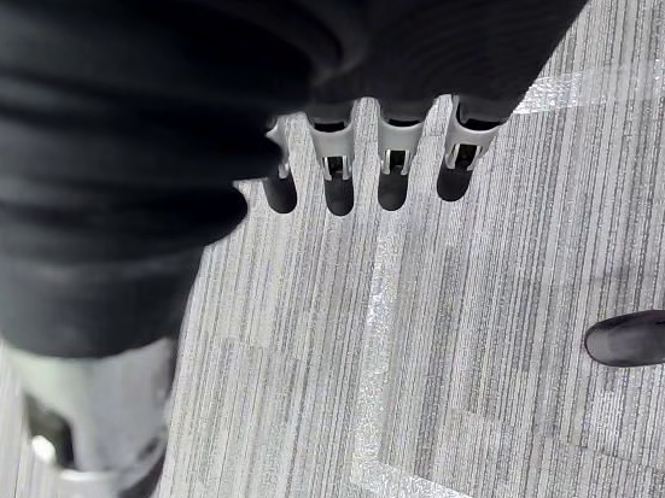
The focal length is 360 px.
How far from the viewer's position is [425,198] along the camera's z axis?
2.173 ft

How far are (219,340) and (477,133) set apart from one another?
880mm

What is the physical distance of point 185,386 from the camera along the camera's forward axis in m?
0.94

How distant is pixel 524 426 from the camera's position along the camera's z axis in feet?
1.79

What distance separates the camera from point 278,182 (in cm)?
15.4

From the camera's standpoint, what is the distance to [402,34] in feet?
0.23

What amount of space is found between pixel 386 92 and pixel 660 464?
65.8cm

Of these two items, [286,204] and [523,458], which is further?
[523,458]

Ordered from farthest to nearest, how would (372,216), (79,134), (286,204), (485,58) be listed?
(372,216), (286,204), (485,58), (79,134)

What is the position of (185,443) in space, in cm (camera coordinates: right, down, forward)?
(-37.4, 49.4, 90.5)

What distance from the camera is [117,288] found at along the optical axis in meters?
0.07

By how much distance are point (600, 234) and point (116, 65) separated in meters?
0.64

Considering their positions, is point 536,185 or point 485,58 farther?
point 536,185

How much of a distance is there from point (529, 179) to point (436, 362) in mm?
337

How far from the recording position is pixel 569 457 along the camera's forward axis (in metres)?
0.52

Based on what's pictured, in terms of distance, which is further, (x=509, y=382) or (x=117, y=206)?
(x=509, y=382)

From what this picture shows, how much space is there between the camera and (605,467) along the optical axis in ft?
1.62

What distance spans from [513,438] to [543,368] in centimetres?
12.0

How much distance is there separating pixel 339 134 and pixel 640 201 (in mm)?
569

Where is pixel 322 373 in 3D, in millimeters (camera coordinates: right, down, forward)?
(-19, 253, 728)

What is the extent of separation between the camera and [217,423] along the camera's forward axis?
85.4cm

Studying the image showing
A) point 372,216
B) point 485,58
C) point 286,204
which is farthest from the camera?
point 372,216

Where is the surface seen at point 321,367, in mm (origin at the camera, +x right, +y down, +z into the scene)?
(-22, 242, 731)
